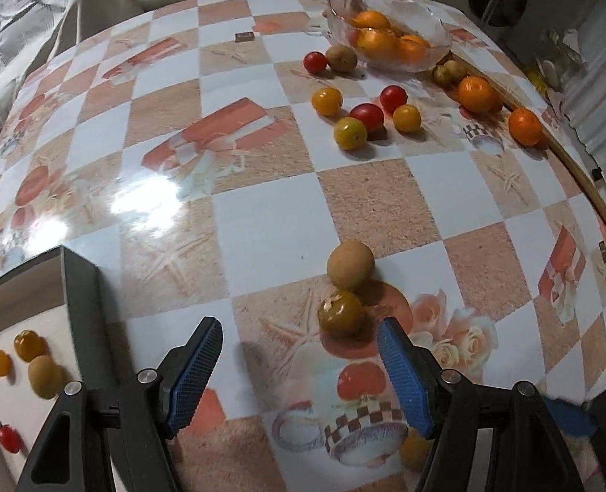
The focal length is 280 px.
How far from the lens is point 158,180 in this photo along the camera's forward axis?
0.528ft

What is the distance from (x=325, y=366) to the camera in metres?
0.132

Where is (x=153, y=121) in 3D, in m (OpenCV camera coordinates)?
(-0.117, -0.098, 0.178)

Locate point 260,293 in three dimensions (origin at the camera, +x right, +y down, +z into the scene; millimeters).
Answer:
(-22, 25, 142)

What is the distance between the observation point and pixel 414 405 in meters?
0.070

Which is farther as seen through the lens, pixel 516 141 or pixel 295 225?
pixel 516 141

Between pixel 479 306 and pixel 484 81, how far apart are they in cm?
20.2

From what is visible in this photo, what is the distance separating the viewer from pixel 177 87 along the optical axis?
0.630ft

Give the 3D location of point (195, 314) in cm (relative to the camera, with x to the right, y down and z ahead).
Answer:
(-5.7, 3.7, 13.6)

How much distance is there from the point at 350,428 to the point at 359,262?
0.089m

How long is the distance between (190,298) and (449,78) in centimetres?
28.4

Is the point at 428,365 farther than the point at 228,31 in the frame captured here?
No

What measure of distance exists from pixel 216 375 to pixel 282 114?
17.4cm

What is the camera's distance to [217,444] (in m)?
0.113

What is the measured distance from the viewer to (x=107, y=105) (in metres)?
0.186

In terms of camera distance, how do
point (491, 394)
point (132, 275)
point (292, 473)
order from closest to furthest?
1. point (491, 394)
2. point (292, 473)
3. point (132, 275)

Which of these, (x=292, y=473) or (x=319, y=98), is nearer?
(x=292, y=473)

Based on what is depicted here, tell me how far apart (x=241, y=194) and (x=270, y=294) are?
0.204ft

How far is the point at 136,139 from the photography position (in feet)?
0.565

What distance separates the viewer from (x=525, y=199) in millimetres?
178

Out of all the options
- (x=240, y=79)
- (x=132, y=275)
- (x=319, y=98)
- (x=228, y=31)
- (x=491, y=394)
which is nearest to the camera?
(x=491, y=394)

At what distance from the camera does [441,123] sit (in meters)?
0.195

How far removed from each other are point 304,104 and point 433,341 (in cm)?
18.3
